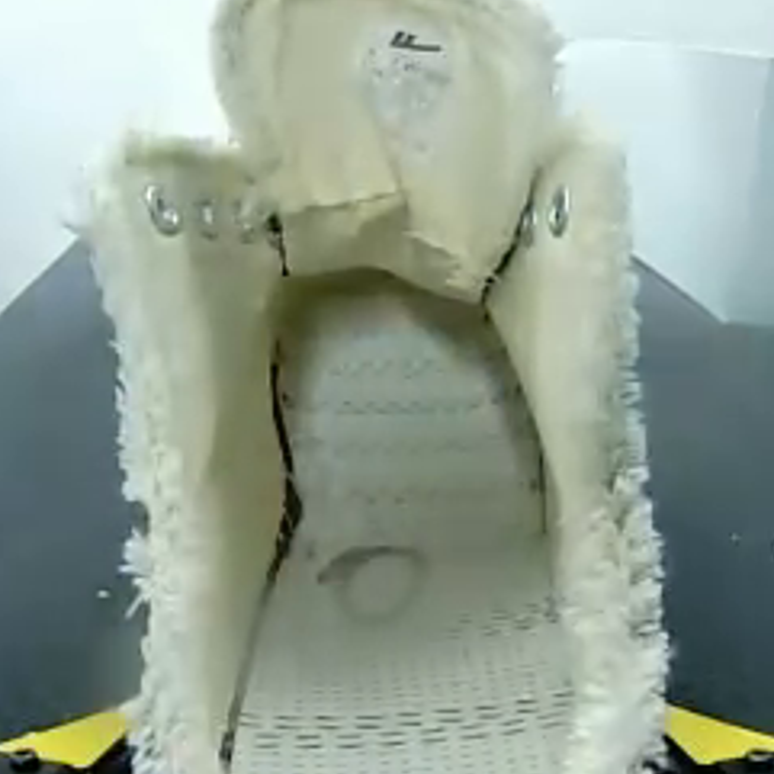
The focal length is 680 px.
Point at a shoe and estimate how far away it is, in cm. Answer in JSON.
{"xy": [396, 518], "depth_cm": 16.6}
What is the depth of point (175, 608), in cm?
8.8
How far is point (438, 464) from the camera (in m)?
0.181
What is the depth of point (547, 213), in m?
0.124
